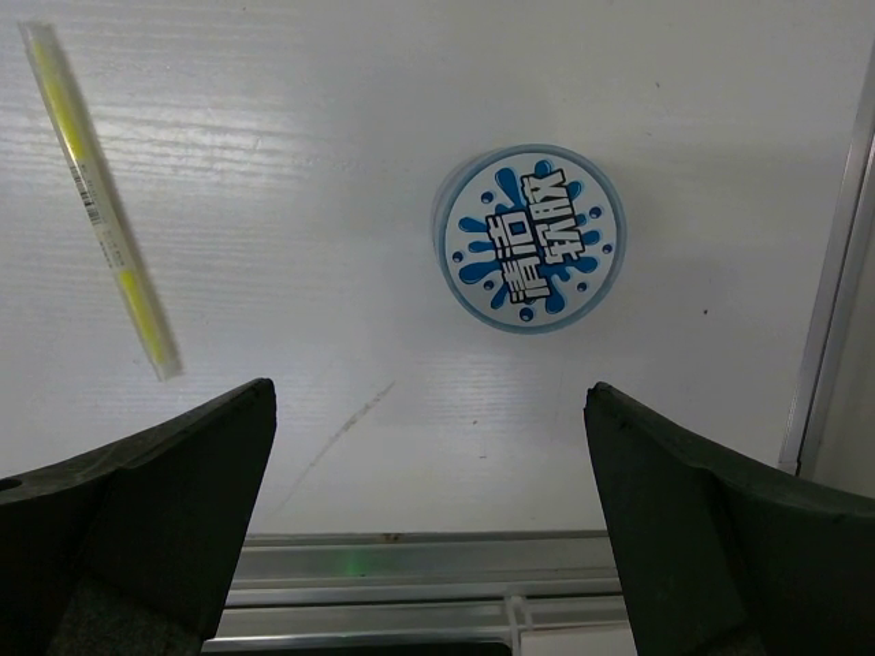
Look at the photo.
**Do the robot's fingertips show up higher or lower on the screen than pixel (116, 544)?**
Higher.

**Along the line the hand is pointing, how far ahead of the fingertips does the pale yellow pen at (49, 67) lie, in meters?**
Around 0.133m.

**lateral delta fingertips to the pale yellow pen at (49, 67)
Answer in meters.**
Left: 0.156m.

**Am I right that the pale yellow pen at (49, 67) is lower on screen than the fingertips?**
No.

